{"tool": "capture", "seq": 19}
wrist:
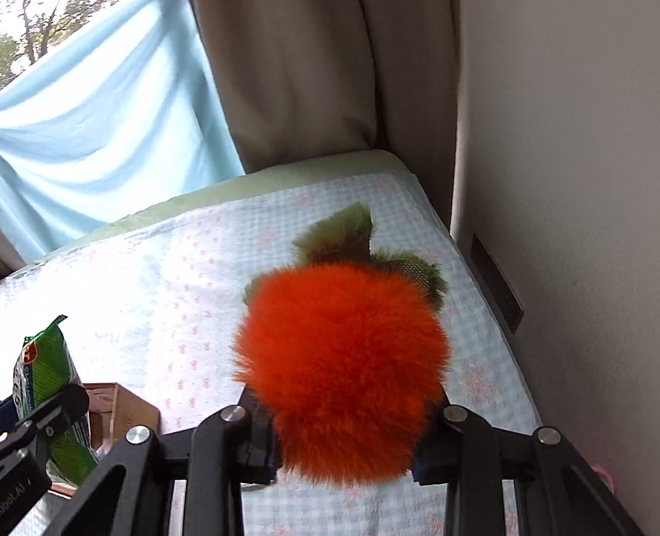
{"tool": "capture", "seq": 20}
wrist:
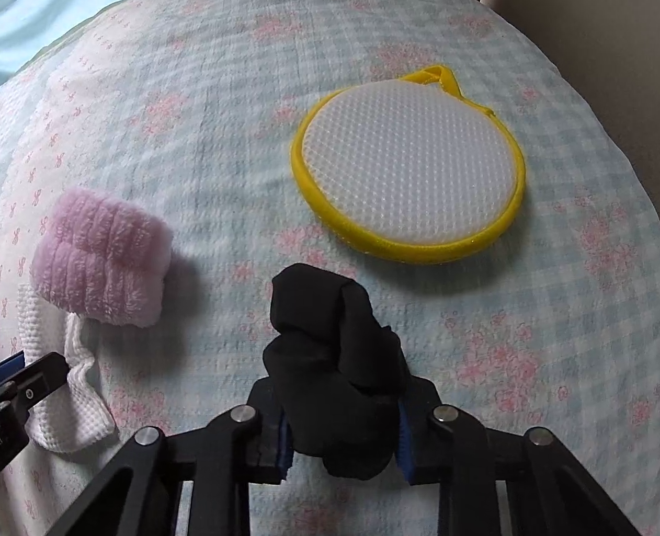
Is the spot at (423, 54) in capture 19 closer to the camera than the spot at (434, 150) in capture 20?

no

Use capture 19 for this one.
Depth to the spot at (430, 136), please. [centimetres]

roughly 70.4 cm

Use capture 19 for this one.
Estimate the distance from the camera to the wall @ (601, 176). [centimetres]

roughly 28.6 cm

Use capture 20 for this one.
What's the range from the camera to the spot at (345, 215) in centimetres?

roughly 11.6 cm

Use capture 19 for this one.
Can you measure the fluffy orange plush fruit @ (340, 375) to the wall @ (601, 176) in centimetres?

roughly 42.8 cm

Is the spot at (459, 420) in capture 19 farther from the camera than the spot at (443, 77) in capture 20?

no

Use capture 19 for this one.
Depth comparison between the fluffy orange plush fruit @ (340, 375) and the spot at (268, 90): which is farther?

the spot at (268, 90)

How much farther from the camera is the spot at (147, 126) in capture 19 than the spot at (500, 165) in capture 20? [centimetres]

69.5 cm

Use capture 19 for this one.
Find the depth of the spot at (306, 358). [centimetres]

roughly 7.8 cm

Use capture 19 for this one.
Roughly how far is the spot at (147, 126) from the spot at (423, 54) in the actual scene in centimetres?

roughly 80.9 cm

